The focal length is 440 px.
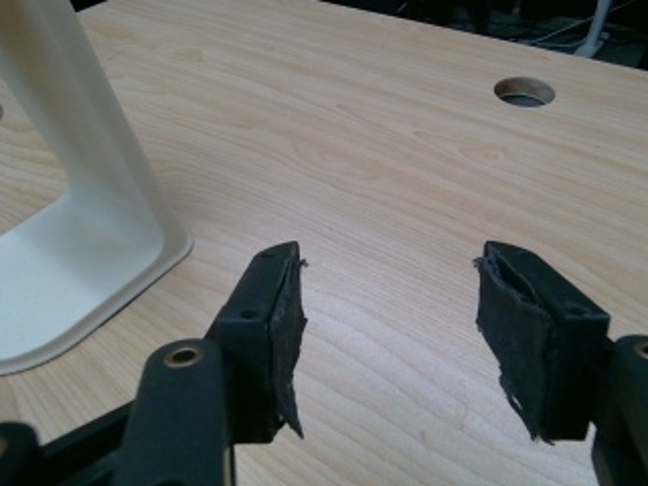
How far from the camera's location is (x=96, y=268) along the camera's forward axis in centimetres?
25.8

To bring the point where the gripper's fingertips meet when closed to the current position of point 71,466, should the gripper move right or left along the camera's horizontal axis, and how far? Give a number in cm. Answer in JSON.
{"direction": "left", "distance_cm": 5.1}

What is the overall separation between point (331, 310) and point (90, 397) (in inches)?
4.83

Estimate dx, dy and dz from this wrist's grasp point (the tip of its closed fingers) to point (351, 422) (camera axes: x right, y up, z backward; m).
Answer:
(-0.004, -0.073, -0.083)

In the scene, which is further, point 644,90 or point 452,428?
point 644,90

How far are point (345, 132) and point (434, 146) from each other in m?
0.071

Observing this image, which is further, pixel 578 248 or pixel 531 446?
pixel 578 248

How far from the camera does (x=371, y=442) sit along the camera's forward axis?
0.188m

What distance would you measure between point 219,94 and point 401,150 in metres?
0.185

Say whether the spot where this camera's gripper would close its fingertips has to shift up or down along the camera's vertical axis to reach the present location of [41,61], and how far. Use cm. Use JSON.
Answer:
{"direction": "up", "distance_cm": 8.3}

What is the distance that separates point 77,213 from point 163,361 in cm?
26.0

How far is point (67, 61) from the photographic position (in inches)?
7.13

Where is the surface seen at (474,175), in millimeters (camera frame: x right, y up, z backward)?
(104, 47, -295)

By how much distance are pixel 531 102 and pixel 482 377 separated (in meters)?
0.262

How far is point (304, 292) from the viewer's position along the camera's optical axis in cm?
24.5

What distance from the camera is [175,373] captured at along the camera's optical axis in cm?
6.5

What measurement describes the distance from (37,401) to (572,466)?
243 millimetres

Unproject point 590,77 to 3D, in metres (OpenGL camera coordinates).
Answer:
(0.231, 0.143, -0.363)

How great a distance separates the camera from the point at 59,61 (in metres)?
0.182

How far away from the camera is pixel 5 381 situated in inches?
8.96

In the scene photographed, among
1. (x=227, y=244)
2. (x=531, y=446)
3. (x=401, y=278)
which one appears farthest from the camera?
(x=227, y=244)

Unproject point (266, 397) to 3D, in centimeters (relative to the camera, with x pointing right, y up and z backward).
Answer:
(-0.9, -2.6, -7.4)

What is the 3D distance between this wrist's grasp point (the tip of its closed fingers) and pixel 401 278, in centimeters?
13.6

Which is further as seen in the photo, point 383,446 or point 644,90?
point 644,90

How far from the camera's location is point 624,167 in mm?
285

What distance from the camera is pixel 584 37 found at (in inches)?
68.61

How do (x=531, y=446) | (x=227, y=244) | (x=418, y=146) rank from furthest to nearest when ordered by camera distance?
(x=418, y=146) > (x=227, y=244) > (x=531, y=446)
